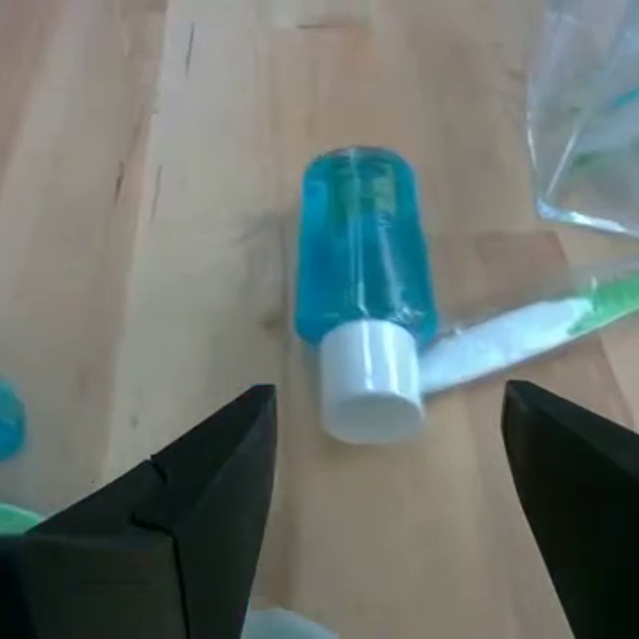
<question>Is the gripper going to be short of the toothbrush at [634, 291] even after moving 30 mm in the direction it points?</question>
<answer>yep</answer>
<question>I need to know whether the blue bottle at [354, 249] is less than 20 mm from the hand's fingertips.</question>
<answer>nope</answer>
<question>The toothbrush at [634, 291] on the left side of the tool?</question>
<answer>nope</answer>
